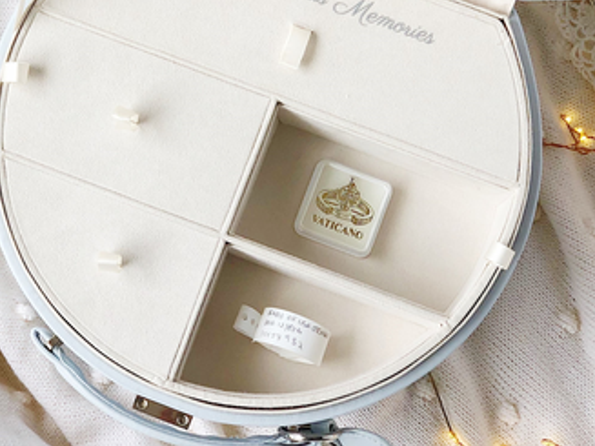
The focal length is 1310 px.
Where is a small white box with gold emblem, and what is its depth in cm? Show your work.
Location: (342, 208)
Endpoints: (317, 164), (370, 252)
Size in the image = sqrt((370 - 317)^2 + (252 - 164)^2) = 103 px
Physical size: about 5.5 cm
Depth = focal length * physical size / size in the image = 1310 * 5.5 / 103 = 70.0 cm
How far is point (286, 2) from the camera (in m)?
0.67
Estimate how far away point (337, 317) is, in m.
0.68
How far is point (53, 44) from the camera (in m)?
0.67
